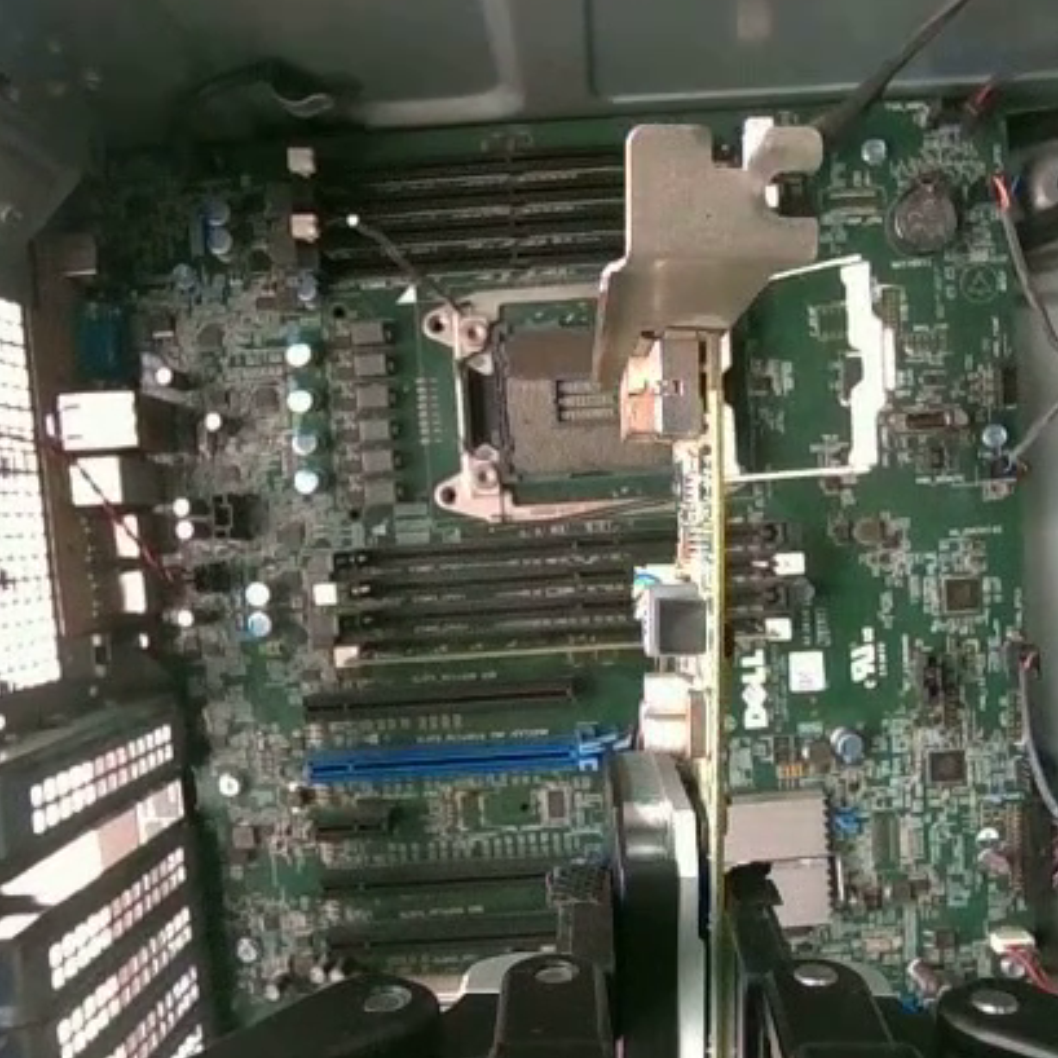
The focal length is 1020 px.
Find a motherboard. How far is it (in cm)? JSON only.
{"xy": [425, 554], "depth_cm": 34.0}
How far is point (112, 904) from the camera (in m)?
0.289
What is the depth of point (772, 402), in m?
0.339
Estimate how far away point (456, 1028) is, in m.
0.105
